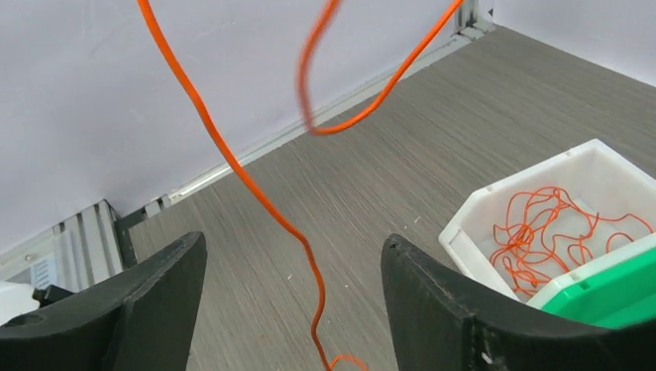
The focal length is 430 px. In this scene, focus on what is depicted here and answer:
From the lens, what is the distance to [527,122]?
0.59 m

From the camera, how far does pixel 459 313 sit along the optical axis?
0.08 metres

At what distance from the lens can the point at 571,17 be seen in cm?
66.1

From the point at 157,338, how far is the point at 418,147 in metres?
0.54

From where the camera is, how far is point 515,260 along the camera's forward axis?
0.46m

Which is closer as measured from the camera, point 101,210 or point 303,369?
point 303,369

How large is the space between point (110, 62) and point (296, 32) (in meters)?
0.28

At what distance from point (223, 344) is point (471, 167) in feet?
1.22

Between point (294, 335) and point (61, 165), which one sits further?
point (61, 165)

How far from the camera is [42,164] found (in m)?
0.58

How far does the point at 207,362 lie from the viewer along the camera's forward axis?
17.77 inches

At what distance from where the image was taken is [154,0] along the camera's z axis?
54.2cm

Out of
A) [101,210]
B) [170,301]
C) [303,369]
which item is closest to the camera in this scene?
[170,301]

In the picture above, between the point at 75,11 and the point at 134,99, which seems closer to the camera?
the point at 75,11

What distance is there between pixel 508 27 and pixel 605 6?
0.17m

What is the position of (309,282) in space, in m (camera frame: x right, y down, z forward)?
(-0.022, 0.112, 0.494)

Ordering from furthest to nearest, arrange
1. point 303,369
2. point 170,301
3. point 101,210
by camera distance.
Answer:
point 101,210
point 303,369
point 170,301

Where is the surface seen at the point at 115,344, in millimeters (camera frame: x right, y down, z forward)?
(-39, 29, 75)

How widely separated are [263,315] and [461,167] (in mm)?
310

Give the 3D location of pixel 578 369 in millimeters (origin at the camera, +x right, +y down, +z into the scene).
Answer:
(28, 21, 49)

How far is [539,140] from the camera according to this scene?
1.864 ft

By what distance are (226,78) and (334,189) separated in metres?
0.25

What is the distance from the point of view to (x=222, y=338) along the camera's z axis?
46.8 cm
